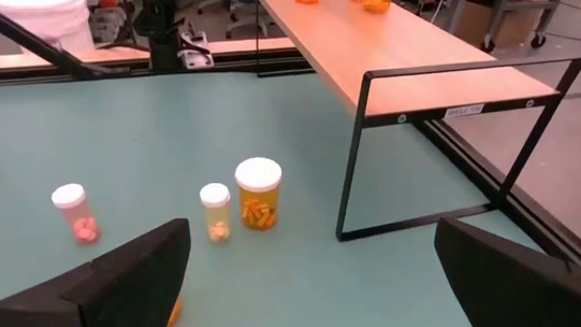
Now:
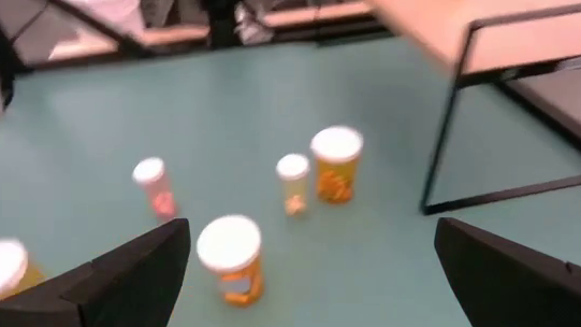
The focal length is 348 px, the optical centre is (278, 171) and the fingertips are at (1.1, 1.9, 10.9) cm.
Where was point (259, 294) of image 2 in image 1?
[176, 321]
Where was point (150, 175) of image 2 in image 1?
[70, 200]
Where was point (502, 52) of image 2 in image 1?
[397, 99]
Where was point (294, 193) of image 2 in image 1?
[218, 219]
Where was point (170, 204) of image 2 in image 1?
[91, 230]
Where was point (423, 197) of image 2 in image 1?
[339, 224]
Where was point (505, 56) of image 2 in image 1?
[399, 103]
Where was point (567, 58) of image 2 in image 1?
[450, 108]
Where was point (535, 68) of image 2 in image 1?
[428, 114]
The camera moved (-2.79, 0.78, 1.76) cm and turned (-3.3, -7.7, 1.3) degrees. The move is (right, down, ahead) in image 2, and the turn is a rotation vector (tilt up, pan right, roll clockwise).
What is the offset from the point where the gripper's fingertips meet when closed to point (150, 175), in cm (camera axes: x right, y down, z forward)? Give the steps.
Match in image 1: (70, 200)
Lens distortion: small, but there's too little parallax to triangulate reliably
Estimated depth ≈ 31.3 cm
Right of the camera = (x - centre x) * depth / focal length = (150 - 278) * 31.3 / 348 = -11.5 cm
Down from the camera = (y - centre y) * depth / focal length = (175 - 171) * 31.3 / 348 = 0.4 cm
Offset = (right, down, depth) - fingertips = (-11.5, 0.4, 31.3) - (1.1, 1.9, 10.9) = (-12.6, -1.5, 20.4) cm
Would the fingertips close on that exact spot? no
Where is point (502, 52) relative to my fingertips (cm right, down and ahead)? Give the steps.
Match in image 1: (397, 99)
Lens distortion: small
With the camera's turn undone = (397, 99) rotated by (3.3, 7.7, -1.3) degrees = (452, 69)
Disparity in x = 452 - 502 = -50 px
Pixels from centre = 452 - 278 = 174 px
Depth = (focal length * move right - pixels from centre * move ahead) / disparity = (348 * (-2.79) - 174 * 1.76) / (-50) = (-970.92 - 306.24) / (-50) = -1277.16 / (-50) = 25.5 cm
Right of the camera ≈ 16.6 cm
Down from the camera ≈ -8.9 cm
Offset = (right, down, depth) - fingertips = (16.6, -8.9, 25.5) - (1.1, 1.9, 10.9) = (15.5, -10.8, 14.6) cm
Would the fingertips close on that exact spot? no
